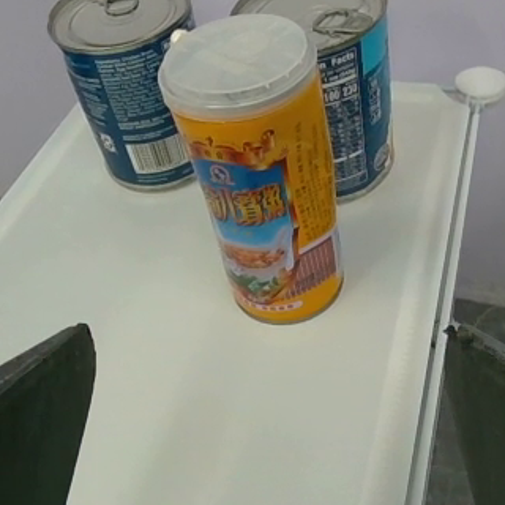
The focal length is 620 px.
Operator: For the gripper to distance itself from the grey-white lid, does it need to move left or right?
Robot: right
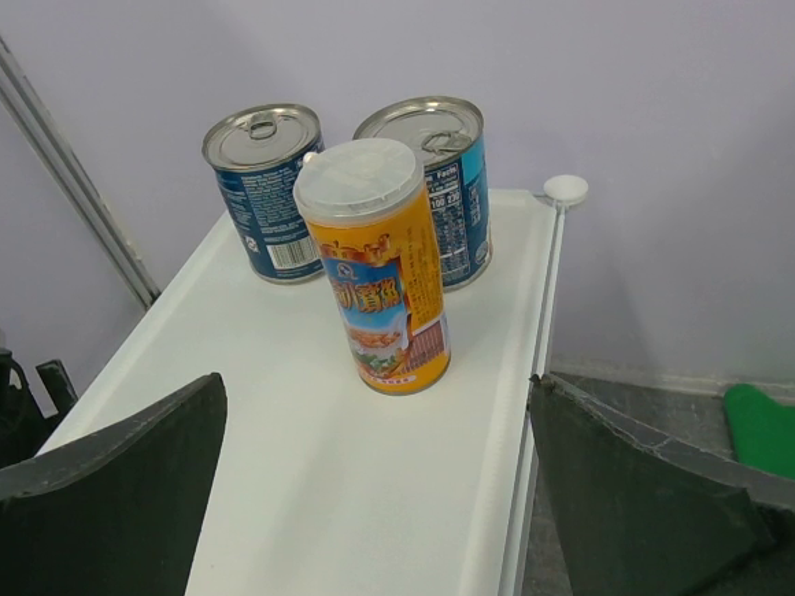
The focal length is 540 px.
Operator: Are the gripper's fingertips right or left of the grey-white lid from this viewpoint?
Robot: right
